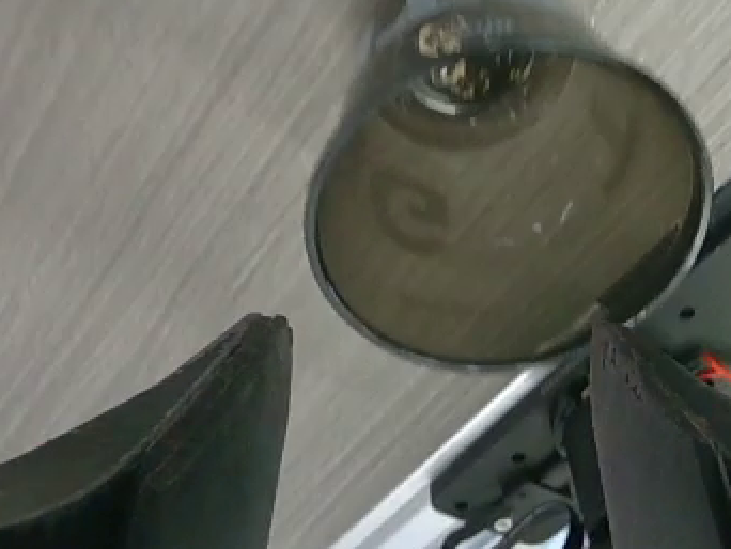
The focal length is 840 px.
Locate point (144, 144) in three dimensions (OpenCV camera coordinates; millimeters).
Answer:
(-70, -42, 273)

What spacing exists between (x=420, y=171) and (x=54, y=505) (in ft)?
0.622

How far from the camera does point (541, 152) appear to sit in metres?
0.240

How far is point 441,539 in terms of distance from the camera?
41.9 cm

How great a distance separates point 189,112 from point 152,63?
19mm

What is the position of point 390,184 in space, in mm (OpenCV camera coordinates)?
(7, -25, 234)

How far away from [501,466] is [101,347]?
0.178 meters

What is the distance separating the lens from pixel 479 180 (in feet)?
0.815

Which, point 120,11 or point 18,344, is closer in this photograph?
point 120,11

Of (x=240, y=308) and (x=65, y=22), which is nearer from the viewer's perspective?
(x=65, y=22)

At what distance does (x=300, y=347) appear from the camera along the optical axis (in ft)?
1.091

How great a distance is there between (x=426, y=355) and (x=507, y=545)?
24.6cm

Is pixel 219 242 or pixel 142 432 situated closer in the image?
pixel 142 432

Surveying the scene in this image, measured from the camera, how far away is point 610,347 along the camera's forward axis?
126 millimetres

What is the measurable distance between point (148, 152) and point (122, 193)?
0.75 inches

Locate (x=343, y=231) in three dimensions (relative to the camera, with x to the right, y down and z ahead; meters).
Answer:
(-0.005, -0.010, 0.197)

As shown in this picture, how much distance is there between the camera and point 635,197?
0.658ft

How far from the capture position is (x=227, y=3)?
0.797 feet

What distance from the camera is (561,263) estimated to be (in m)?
0.220

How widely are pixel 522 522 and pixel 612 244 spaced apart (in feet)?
0.757

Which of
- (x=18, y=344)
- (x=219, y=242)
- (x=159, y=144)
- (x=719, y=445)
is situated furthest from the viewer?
(x=18, y=344)

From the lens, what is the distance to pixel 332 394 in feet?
1.151

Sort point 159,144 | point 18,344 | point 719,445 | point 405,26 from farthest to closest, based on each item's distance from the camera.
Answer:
point 18,344 > point 159,144 > point 405,26 > point 719,445
